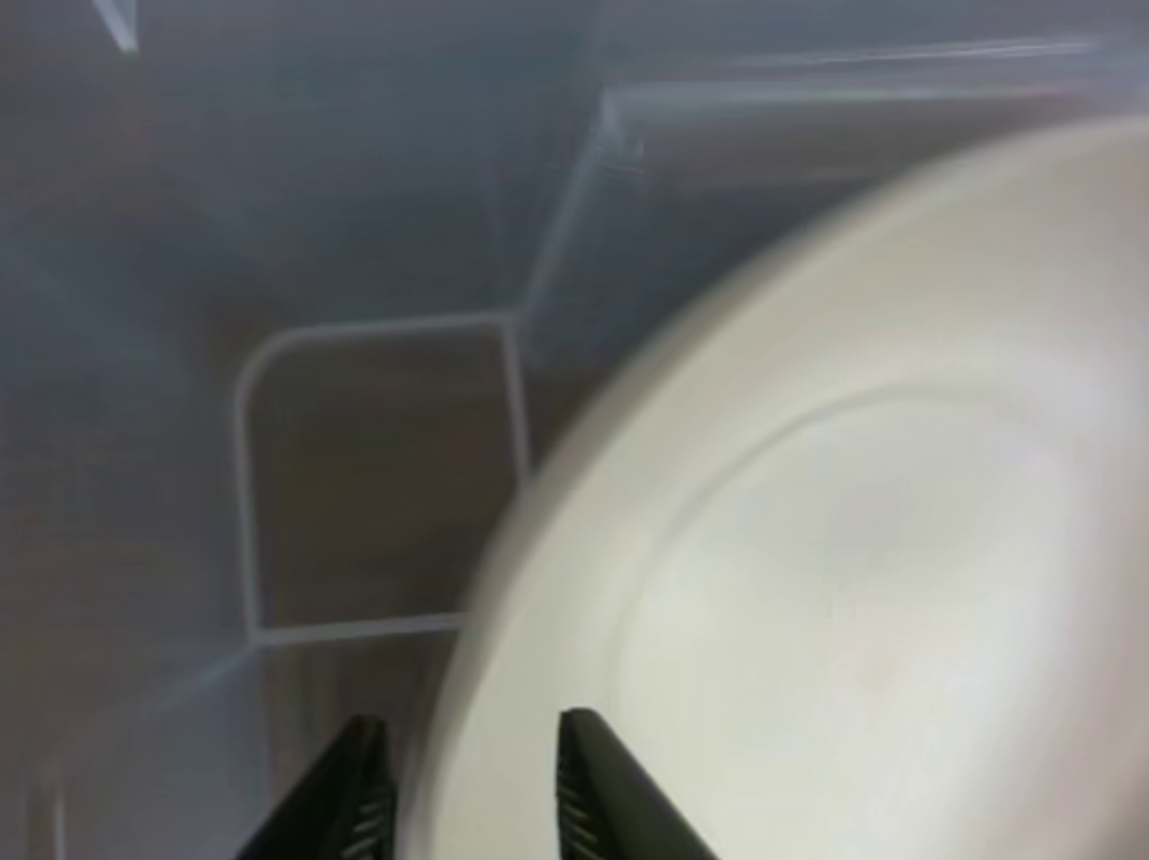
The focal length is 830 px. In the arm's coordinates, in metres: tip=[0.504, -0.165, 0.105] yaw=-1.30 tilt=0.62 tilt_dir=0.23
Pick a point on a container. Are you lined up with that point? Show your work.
Container: at (159, 327)
Going straight down, the gripper lands at: (468, 669)
Offset right in the picture ≈ -0.081 m
Offset up in the picture ≈ 0.086 m
Picture right, in the arm's axes = (cos(yaw), sin(yaw)) = (cos(-1.30), sin(-1.30)) = (0.267, -0.964)
Picture up, in the arm's axes = (-sin(yaw), cos(yaw)) = (0.964, 0.267)
Move = offset right × picture right + offset up × picture up = -0.081 × (0.267, -0.964) + 0.086 × (0.964, 0.267) = (0.061, 0.101) m
Goal = tip + move = (0.504, -0.165) + (0.061, 0.101) = (0.565, -0.064) m
Length of the move = √(0.061² + 0.101²) = 0.118 m
Lined up (within 0.02 m)? 0.118 ≥ 0.02, so no
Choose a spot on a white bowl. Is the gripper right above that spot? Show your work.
White bowl: at (892, 557)
Going straight down, the gripper lands at: (468, 669)
Offset right in the picture ≈ 0.085 m
Offset up in the picture ≈ 0.026 m
Picture right, in the arm's axes = (cos(yaw), sin(yaw)) = (cos(-1.30), sin(-1.30)) = (0.267, -0.964)
Picture up, in the arm's axes = (-sin(yaw), cos(yaw)) = (0.964, 0.267)
Move = offset right × picture right + offset up × picture up = 0.085 × (0.267, -0.964) + 0.026 × (0.964, 0.267) = (0.048, -0.075) m
Goal = tip + move = (0.504, -0.165) + (0.048, -0.075) = (0.552, -0.240) m
Length of the move = √(0.048² + (-0.075)²) = 0.089 m
Lined up (within 0.02 m)? 0.089 ≥ 0.02, so no
